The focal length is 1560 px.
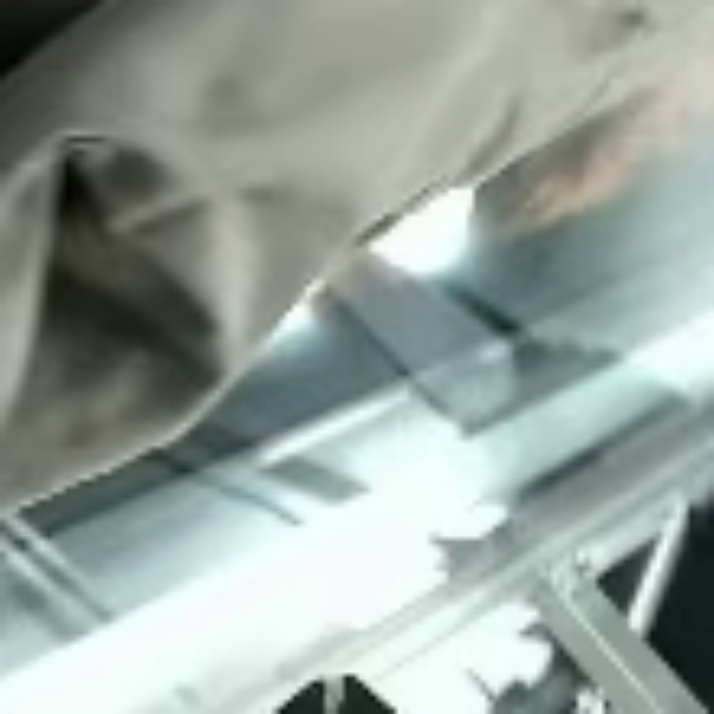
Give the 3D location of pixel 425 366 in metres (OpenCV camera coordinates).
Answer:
(0.023, 0.003, 0.522)

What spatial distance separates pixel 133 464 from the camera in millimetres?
423

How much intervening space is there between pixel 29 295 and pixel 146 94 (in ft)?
0.160

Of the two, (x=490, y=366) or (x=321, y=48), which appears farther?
(x=490, y=366)

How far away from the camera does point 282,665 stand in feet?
1.800

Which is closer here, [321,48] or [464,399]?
[321,48]

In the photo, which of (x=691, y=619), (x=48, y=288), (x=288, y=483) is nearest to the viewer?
(x=48, y=288)

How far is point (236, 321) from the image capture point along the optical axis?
38.7 cm

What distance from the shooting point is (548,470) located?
0.646 metres

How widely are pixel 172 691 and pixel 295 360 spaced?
12.1 cm

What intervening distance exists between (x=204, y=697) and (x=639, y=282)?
245mm

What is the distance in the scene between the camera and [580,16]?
0.459 meters

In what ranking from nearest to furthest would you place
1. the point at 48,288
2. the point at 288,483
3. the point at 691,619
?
the point at 48,288
the point at 288,483
the point at 691,619

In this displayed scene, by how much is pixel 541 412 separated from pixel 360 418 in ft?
0.416

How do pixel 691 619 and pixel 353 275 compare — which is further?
pixel 691 619

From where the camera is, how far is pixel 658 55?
1.715ft

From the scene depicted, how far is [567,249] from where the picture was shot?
1.846ft

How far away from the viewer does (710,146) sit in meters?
0.609

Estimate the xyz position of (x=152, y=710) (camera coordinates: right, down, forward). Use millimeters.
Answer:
(-66, 114, 494)

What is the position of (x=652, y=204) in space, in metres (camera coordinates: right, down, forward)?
(0.111, -0.057, 0.599)

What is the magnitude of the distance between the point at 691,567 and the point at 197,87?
51.7 centimetres

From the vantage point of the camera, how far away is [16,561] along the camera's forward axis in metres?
0.404

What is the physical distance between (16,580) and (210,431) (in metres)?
0.071
